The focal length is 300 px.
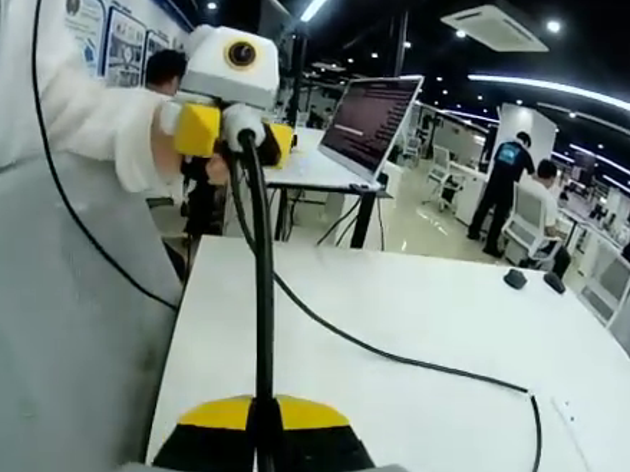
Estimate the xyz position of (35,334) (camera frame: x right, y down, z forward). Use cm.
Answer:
(-21.3, 7.3, 14.8)

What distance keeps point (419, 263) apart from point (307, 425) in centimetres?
63.7

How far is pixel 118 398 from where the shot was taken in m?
0.22

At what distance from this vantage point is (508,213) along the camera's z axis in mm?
2912

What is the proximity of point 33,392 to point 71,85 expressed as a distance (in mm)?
300

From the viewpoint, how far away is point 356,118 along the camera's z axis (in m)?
0.71

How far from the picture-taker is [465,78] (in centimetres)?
464.6

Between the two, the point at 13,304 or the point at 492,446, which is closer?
the point at 13,304

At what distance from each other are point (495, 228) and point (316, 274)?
3.28 metres

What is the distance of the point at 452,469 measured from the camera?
22.5 centimetres

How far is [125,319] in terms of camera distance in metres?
0.27

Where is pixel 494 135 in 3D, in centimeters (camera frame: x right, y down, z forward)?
(364.3, -204.4, 506.2)

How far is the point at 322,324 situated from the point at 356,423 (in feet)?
0.53

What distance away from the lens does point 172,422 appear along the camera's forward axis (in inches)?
8.84

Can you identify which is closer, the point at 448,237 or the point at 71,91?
the point at 71,91

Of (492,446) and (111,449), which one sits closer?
(111,449)

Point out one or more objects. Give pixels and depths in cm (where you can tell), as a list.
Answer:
- cable (266, 277)
- gland (240, 128): 13.6 cm

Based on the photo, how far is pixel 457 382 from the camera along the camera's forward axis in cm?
34.9
